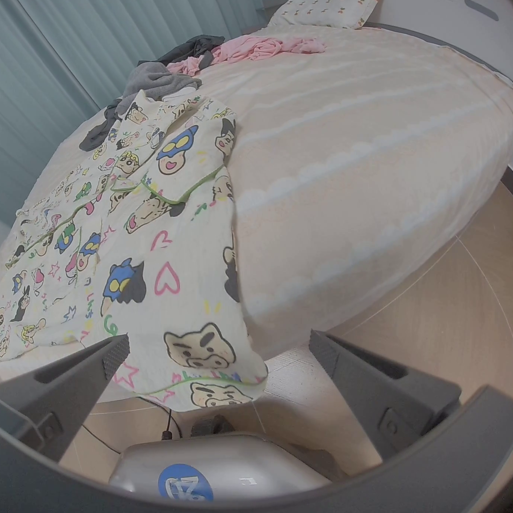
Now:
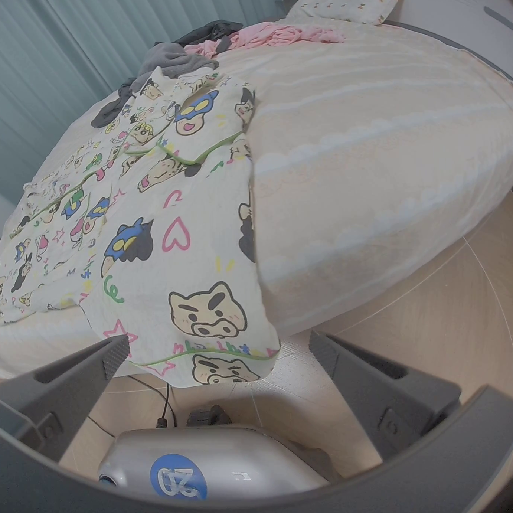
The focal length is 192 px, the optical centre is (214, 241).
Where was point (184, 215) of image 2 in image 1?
[172, 260]
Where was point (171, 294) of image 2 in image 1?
[166, 334]
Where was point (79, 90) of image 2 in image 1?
[66, 108]
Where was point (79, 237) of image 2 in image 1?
[75, 274]
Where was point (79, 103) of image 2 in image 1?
[67, 121]
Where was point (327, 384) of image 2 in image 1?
[326, 389]
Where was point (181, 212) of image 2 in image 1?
[169, 257]
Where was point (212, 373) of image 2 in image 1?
[209, 398]
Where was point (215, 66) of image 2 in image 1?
[197, 85]
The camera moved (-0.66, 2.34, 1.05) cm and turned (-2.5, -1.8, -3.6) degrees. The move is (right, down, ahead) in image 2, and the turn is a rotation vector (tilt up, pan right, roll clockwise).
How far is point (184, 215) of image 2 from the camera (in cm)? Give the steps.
Same point in image 1: (172, 260)
Lens distortion: small
Without the rotation = (172, 260) rotated by (2.5, 1.8, 3.6) degrees = (178, 249)
Shift in y = 249 - 215 = 34 px
Pixels from centre = 249 - 241 = 8 px
Depth = (focal length × move down - pixels from centre × move ahead) / shift = (192 × 2.34 - 8 × 1.05) / 34 = (449.28 - 8.4) / 34 = 440.88 / 34 = 13.0 cm
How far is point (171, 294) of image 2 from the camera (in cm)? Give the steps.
Same point in image 1: (166, 334)
Lens distortion: too large to triangulate
Depth ≈ 11.6 cm
